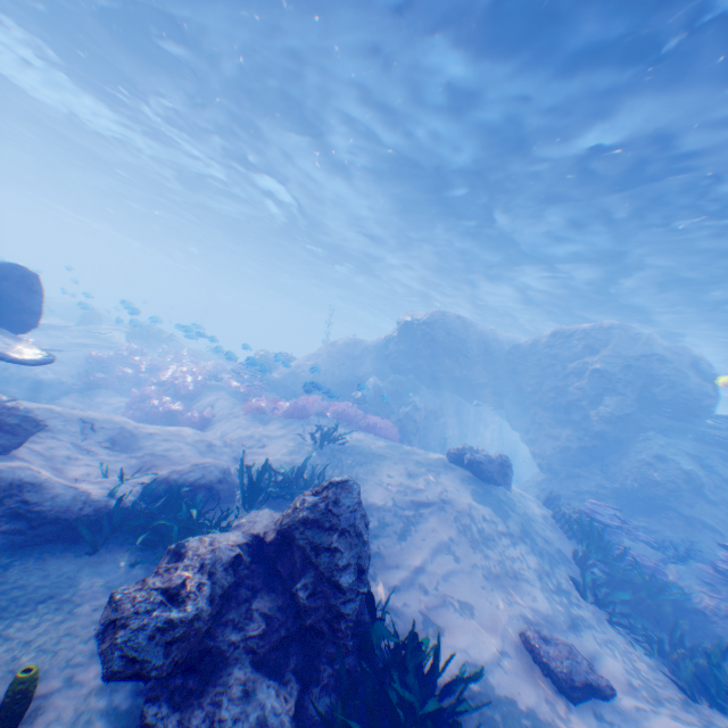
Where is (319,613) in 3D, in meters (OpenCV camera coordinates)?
(-0.50, 2.76, 4.02)

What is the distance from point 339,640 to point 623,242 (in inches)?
689

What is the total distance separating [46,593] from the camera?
4.25 meters

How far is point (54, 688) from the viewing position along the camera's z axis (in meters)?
3.27

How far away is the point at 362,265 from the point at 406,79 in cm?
1738

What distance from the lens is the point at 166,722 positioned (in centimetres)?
300

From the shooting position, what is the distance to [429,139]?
13023 mm

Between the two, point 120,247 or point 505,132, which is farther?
point 120,247

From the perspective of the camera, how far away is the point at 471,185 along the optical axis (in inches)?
580

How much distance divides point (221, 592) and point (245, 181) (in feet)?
72.9

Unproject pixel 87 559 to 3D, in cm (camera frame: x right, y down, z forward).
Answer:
(-380, 268, 500)

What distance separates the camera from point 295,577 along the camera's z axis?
428 centimetres

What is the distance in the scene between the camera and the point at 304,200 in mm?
20906

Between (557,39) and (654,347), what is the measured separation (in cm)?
1193

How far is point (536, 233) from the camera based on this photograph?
16.4 metres

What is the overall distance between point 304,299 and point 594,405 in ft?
130

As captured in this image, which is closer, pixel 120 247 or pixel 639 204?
pixel 639 204

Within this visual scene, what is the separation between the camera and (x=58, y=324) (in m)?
21.7

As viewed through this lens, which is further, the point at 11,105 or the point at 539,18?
the point at 11,105

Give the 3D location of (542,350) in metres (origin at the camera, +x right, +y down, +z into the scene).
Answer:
(8.60, -0.63, 17.58)

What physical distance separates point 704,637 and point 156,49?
77.8 feet

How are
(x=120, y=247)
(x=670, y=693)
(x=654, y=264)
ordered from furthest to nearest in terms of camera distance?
(x=120, y=247)
(x=654, y=264)
(x=670, y=693)

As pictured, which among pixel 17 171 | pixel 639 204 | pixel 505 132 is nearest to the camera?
pixel 505 132
